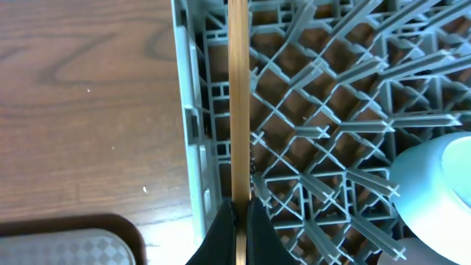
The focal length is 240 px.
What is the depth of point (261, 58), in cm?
27.4
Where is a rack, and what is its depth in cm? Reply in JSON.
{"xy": [310, 110], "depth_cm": 28.3}
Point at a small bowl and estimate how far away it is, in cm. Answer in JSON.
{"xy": [438, 192], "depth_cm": 18.9}
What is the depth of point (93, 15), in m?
0.294
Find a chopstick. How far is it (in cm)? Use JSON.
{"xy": [238, 96], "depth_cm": 8.7}
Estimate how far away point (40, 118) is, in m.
0.297
